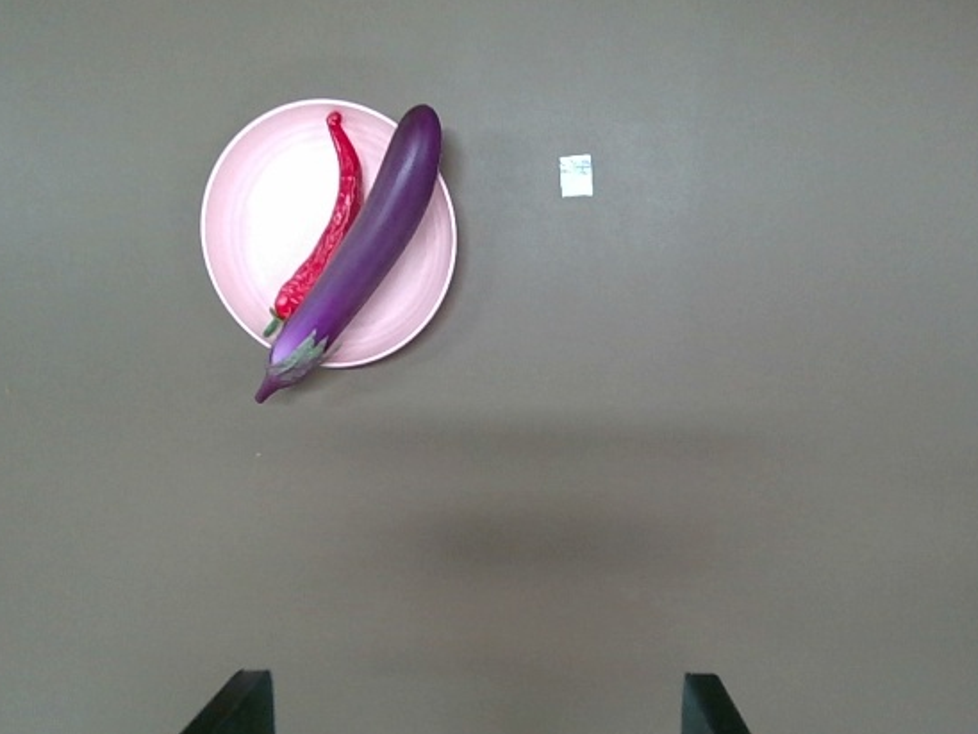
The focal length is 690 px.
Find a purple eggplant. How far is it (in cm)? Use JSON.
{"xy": [370, 249], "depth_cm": 49.1}
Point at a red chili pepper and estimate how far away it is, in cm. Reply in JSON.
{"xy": [291, 293], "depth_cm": 53.1}
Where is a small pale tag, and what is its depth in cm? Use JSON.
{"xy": [577, 181], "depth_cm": 53.1}
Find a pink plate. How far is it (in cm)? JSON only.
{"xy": [272, 190], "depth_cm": 53.9}
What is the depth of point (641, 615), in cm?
59.8
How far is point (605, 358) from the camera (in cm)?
55.7
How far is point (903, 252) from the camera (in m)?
0.528
